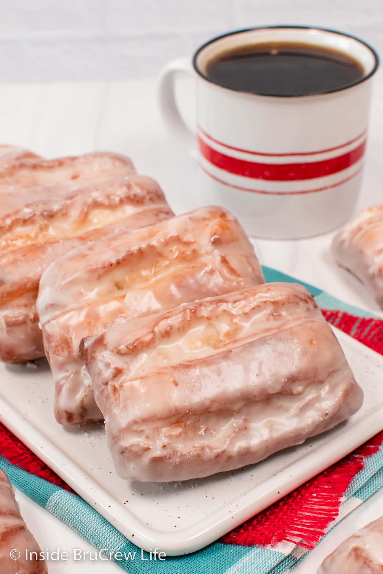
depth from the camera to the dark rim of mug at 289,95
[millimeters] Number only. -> 490
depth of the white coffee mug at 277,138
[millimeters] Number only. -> 505
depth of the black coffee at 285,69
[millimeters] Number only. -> 522
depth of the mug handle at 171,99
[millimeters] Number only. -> 579
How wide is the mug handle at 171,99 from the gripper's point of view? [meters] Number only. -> 0.02
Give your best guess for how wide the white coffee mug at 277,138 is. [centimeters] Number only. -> 11
